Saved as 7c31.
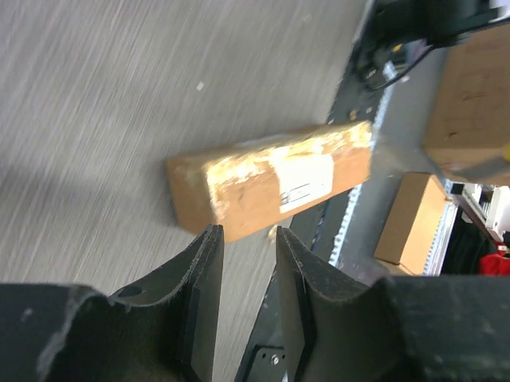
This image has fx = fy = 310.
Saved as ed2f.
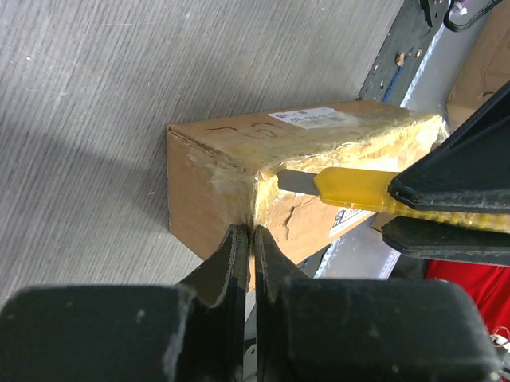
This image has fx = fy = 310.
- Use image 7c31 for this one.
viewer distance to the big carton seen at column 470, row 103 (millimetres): 576
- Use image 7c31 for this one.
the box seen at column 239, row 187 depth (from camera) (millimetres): 261
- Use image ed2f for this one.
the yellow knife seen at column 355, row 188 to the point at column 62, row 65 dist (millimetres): 126
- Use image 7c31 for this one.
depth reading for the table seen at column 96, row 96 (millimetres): 253
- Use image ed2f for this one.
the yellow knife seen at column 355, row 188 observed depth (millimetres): 114
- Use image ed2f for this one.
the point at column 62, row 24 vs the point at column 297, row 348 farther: point at column 62, row 24
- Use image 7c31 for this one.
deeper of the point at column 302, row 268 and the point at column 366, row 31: point at column 366, row 31
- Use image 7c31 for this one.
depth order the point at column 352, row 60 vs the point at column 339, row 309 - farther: point at column 352, row 60
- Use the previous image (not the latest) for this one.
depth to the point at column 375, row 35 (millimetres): 474
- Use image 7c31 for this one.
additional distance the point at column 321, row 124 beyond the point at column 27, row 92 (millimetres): 207
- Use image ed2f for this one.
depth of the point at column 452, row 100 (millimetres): 519
